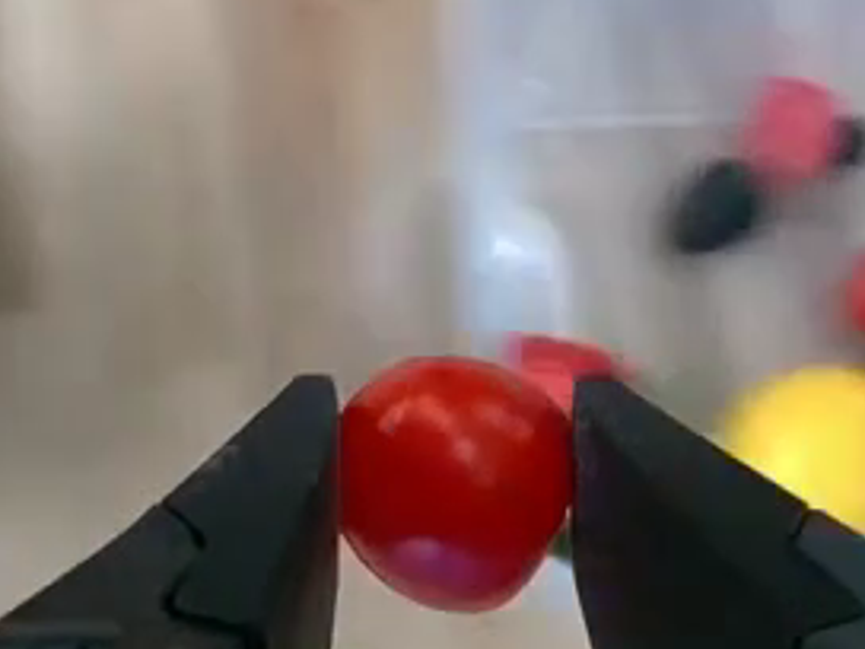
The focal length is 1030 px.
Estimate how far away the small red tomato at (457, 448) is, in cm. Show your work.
Actual size ≈ 2.4 cm
Edges: (457, 357), (457, 609)
Size in pixels = 609 - 357 = 252 px
Depth = focal length × actual size / size in pixels = 1030 × 2.4 / 252 = 9.8 cm
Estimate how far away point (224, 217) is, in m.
0.268
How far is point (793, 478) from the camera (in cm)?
22.0
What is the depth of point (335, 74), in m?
0.281
